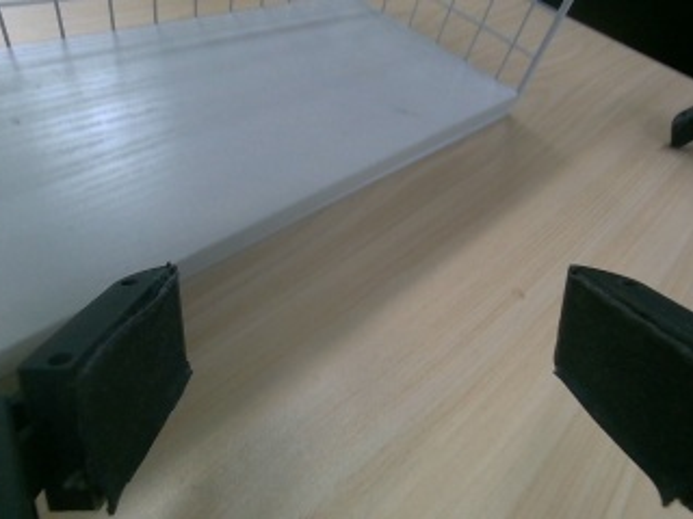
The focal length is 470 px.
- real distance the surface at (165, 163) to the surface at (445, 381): 135 millimetres.
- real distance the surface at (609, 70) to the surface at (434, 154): 260 millimetres.
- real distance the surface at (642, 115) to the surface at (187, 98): 337 millimetres.
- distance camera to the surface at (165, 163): 184 millimetres.
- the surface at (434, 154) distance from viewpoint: 260 millimetres.
